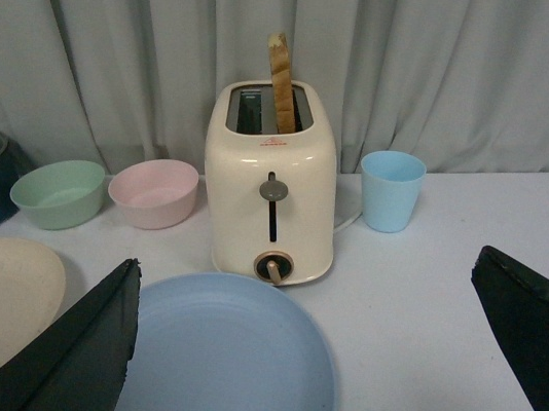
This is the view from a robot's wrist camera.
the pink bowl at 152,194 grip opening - 11.1 cm
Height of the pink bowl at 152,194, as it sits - 4.5 cm
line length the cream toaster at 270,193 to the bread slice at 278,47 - 15.1 cm
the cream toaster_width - 12.0 cm
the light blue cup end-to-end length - 9.9 cm
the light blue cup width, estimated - 6.5 cm
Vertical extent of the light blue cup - 8.3 cm
